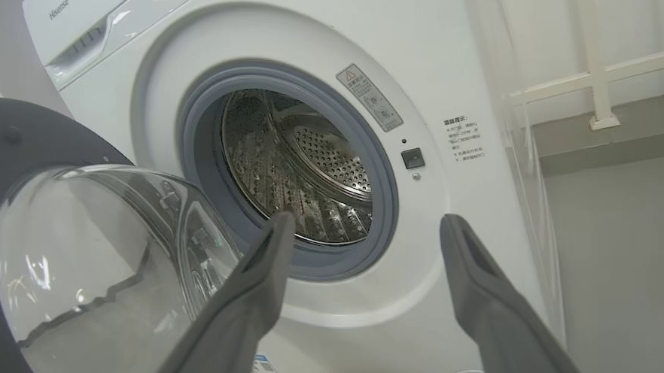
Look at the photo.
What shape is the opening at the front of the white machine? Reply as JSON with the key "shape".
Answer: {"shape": "round"}
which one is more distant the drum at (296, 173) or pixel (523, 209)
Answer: the drum at (296, 173)
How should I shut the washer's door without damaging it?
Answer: Push it gently until it latches.
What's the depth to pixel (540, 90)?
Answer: 976 millimeters
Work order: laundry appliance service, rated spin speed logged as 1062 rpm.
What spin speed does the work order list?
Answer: The work order lists a spin speed of 1062 rpm.
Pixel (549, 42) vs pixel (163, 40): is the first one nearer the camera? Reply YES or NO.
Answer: NO
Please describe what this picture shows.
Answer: A two-fingered gripper is in front of a white front-loading washing machine whose round door is open, showing an empty metal drum.
